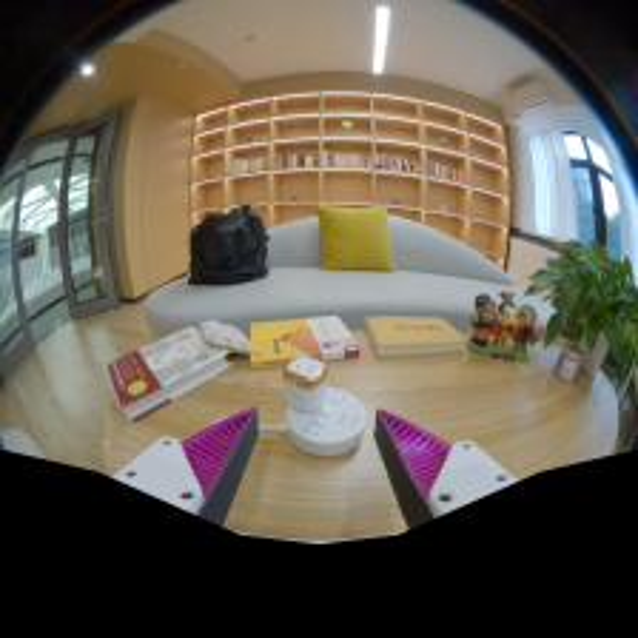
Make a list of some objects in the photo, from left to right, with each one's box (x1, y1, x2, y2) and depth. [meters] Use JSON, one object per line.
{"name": "red and white book", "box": [108, 328, 231, 422], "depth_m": 0.305}
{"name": "gray sofa", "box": [145, 216, 553, 339], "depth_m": 1.291}
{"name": "black backpack", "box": [188, 205, 271, 285], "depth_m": 0.938}
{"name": "white patterned pouch", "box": [199, 319, 253, 356], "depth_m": 0.412}
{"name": "white round power strip", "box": [285, 387, 367, 456], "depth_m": 0.272}
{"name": "small jar", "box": [285, 356, 328, 413], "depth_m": 0.263}
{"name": "yellow pillow", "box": [316, 205, 396, 271], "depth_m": 1.246}
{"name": "tan book", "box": [365, 316, 467, 356], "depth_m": 0.488}
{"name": "colorful figurine", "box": [470, 293, 498, 347], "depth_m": 0.434}
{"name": "colorful figurine", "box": [493, 291, 518, 347], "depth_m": 0.441}
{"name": "colorful figurine", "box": [516, 305, 544, 347], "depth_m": 0.403}

